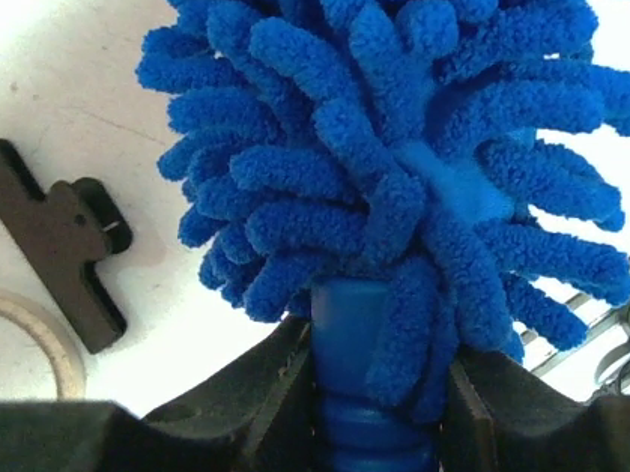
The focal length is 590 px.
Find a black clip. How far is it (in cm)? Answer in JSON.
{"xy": [69, 229], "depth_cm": 24.2}
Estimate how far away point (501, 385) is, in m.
0.087
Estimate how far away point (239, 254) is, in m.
0.109
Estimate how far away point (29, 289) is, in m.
0.258
